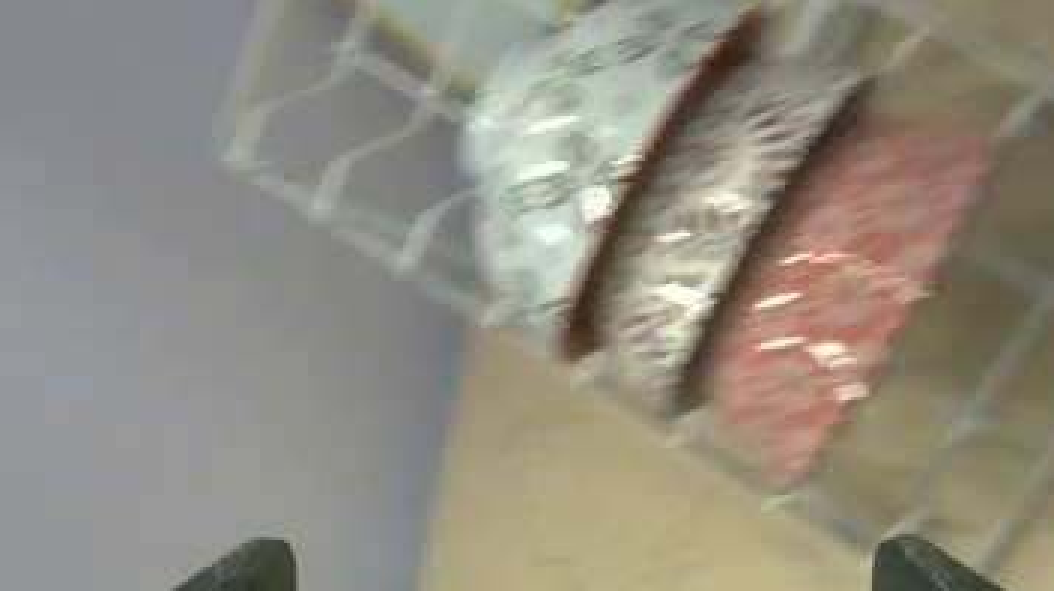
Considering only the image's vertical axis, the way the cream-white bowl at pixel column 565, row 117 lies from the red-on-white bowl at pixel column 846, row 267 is up.
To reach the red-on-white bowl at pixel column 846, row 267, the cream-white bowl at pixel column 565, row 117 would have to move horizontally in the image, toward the right.
